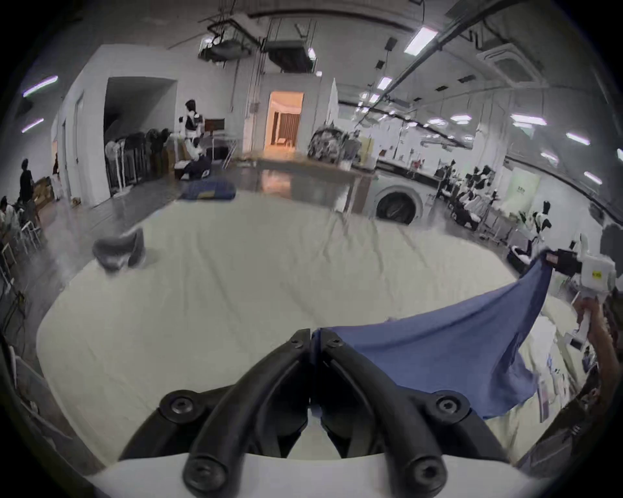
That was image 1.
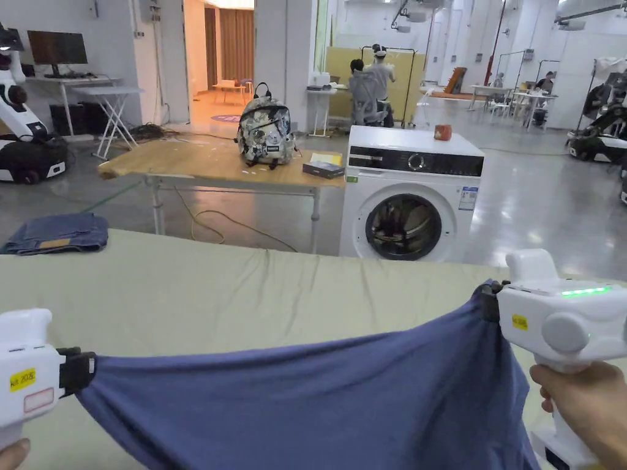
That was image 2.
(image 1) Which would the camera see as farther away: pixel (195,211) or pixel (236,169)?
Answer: pixel (236,169)
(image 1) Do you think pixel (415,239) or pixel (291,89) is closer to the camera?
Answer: pixel (415,239)
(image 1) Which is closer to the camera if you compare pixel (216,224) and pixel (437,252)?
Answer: pixel (216,224)
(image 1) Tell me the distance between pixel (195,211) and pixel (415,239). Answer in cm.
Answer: 97.5 centimetres
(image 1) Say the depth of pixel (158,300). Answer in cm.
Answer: 31.2 centimetres
